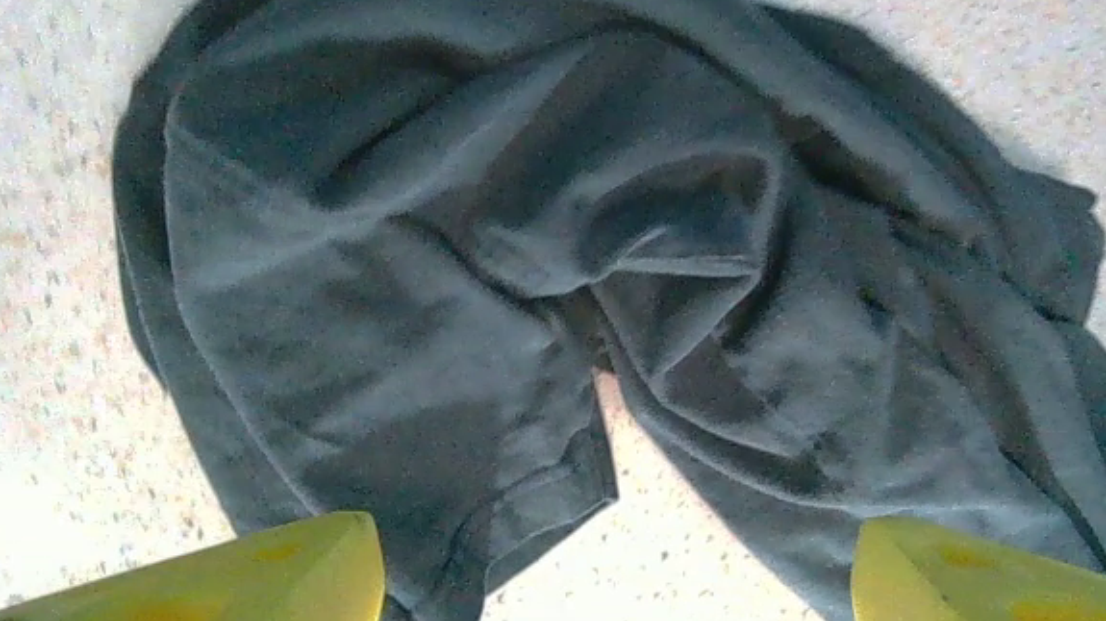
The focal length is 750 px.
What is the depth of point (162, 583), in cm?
7.1
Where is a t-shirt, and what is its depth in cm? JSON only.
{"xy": [570, 202], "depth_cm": 23.1}
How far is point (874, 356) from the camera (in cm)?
25.4
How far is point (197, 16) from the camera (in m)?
0.228
